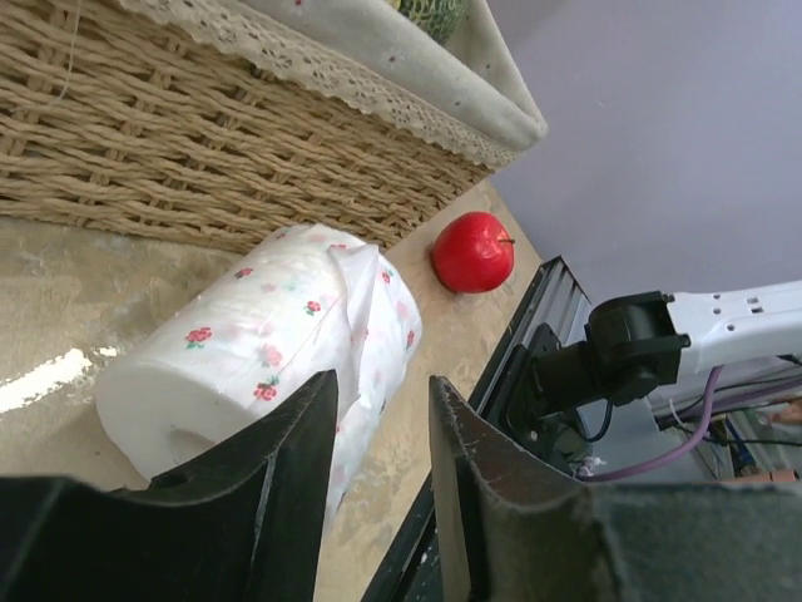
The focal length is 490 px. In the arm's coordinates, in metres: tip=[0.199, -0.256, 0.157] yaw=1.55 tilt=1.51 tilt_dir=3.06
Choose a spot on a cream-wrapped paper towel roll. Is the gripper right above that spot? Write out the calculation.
Cream-wrapped paper towel roll: pixel (313, 304)
Where the gripper would land: (182, 490)
Offset right in the picture ≈ -0.001 m
Offset up in the picture ≈ 0.054 m
Picture right, in the arm's axes = (cos(yaw), sin(yaw)) = (cos(1.55), sin(1.55)) = (0.021, 1.000)
Picture up, in the arm's axes = (-sin(yaw), cos(yaw)) = (-1.000, 0.021)
Move = offset right × picture right + offset up × picture up = -0.001 × (0.021, 1.000) + 0.054 × (-1.000, 0.021) = (-0.054, 0.000) m
Target = tip + move = (0.199, -0.256) + (-0.054, 0.000) = (0.145, -0.256) m
Distance to move = √((-0.054)² + 0.000²) = 0.054 m
Lined up (within 0.02 m)? 0.054 ≥ 0.02, so no
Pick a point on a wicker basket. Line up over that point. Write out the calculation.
Wicker basket: pixel (171, 141)
Where the gripper would land: (182, 490)
Offset right in the picture ≈ -0.073 m
Offset up in the picture ≈ 0.122 m
Picture right, in the arm's axes = (cos(yaw), sin(yaw)) = (cos(1.55), sin(1.55)) = (0.021, 1.000)
Picture up, in the arm's axes = (-sin(yaw), cos(yaw)) = (-1.000, 0.021)
Move = offset right × picture right + offset up × picture up = -0.073 × (0.021, 1.000) + 0.122 × (-1.000, 0.021) = (-0.124, -0.070) m
Target = tip + move = (0.199, -0.256) + (-0.124, -0.070) = (0.075, -0.326) m
Distance to move = √((-0.124)² + (-0.070)²) = 0.142 m
Lined up already (within 0.02 m)? 0.142 ≥ 0.02, so no
